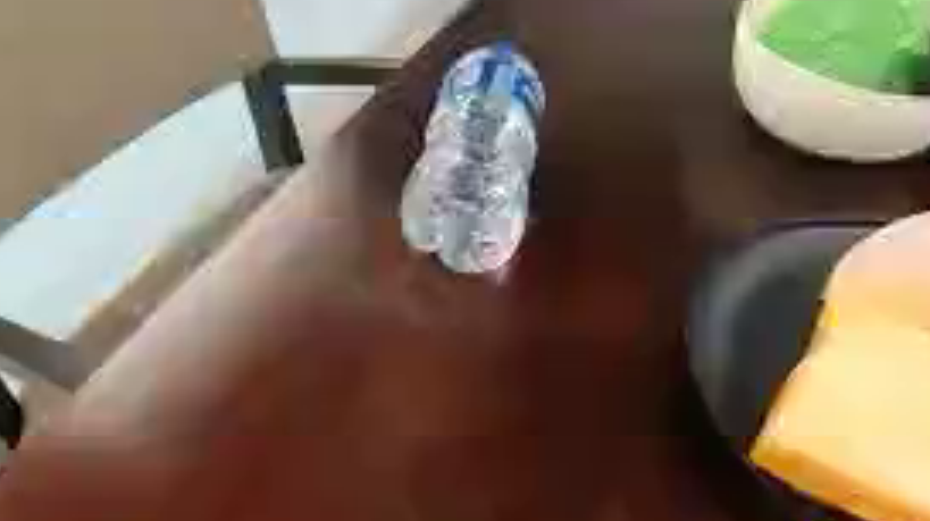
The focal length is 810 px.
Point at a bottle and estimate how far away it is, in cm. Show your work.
Pixel: (475, 158)
Edge pixels: (424, 138), (533, 175)
Size in the image = √((533 − 424)² + (175 − 138)²) = 115 px
Real size ≈ 6.2 cm
Distance from the camera = focal length × real size / size in the image = 810 × 6.2 / 115 = 43.7 cm
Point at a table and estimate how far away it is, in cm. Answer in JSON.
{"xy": [362, 430], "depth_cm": 34.9}
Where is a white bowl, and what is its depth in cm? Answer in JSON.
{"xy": [832, 114], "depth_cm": 50.2}
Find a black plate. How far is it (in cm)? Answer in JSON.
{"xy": [734, 338], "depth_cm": 39.9}
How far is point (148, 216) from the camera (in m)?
1.621
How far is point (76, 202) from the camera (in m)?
1.641
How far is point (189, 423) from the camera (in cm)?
34.3
